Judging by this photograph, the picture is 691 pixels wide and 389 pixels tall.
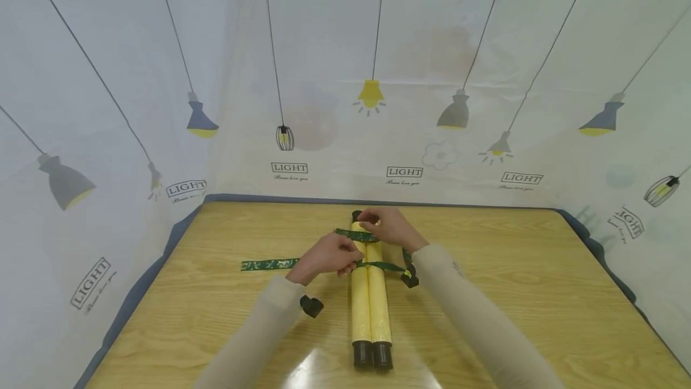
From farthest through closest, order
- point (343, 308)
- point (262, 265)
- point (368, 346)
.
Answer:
point (262, 265), point (343, 308), point (368, 346)

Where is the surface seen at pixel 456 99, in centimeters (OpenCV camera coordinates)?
(23.4, -22.1, 56.6)

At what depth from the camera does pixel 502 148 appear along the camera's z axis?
63.6 centimetres

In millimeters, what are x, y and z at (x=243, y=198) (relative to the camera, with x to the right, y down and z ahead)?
(-289, 13, 775)

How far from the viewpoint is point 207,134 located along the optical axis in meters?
0.578

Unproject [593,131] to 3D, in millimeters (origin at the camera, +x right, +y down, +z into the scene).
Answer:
(525, -147, 571)

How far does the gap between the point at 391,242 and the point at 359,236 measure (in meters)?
0.110

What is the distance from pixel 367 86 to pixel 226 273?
0.539 metres

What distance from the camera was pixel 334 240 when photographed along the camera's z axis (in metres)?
0.486

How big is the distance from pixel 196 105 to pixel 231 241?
348 mm

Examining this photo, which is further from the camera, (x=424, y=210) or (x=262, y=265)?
(x=424, y=210)

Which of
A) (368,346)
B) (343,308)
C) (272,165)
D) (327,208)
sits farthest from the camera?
(327,208)

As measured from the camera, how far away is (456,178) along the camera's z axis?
70.3 cm

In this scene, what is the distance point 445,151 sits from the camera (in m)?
0.654

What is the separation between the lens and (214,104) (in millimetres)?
549

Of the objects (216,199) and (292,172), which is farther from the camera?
(216,199)

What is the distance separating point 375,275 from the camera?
1.844 ft

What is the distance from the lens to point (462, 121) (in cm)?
59.8

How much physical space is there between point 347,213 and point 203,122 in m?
0.414

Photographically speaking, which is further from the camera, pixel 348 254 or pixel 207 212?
pixel 207 212

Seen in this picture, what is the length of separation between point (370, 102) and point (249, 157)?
0.328 meters

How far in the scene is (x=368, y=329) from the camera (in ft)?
1.567

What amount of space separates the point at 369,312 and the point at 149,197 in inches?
19.27
